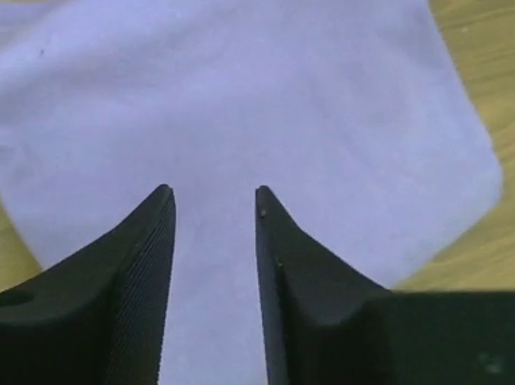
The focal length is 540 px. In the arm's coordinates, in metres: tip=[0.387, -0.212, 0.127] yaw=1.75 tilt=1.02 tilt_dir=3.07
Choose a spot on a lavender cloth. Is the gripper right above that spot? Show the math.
Lavender cloth: at (272, 53)
Going straight down, the gripper lands at: (130, 186)
Error right in the picture: about 0.065 m
Error up in the picture: about 0.066 m
Picture right, in the arm's axes = (cos(yaw), sin(yaw)) = (cos(1.75), sin(1.75)) = (-0.178, 0.984)
Picture up, in the arm's axes = (-sin(yaw), cos(yaw)) = (-0.984, -0.178)
Move = error right * picture right + error up * picture up = 0.065 * (-0.178, 0.984) + 0.066 * (-0.984, -0.178) = (-0.077, 0.052) m
New position = tip + move = (0.387, -0.212) + (-0.077, 0.052) = (0.310, -0.160) m
Length of the move = sqrt((-0.077)^2 + 0.052^2) = 0.093 m
Lined up (within 0.02 m)? 0.093 >= 0.02, so no
